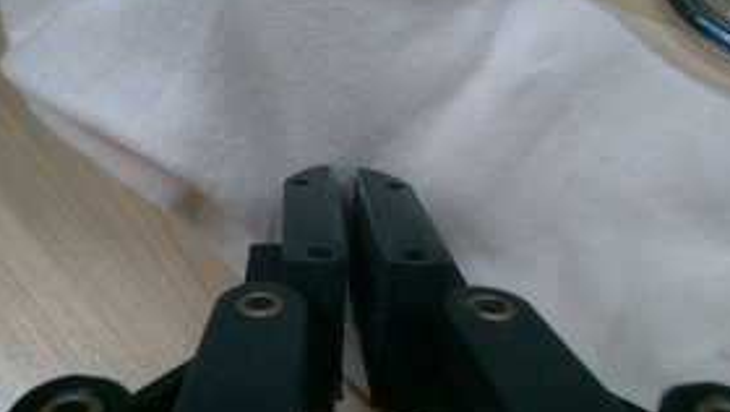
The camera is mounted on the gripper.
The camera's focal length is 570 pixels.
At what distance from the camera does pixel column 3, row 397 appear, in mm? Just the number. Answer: 98
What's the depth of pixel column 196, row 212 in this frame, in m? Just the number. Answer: 0.104
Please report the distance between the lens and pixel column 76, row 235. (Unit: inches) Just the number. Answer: 4.5
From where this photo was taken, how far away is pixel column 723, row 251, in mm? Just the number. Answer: 103
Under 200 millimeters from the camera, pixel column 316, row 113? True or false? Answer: true
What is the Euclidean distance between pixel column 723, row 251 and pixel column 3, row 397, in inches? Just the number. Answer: 5.1
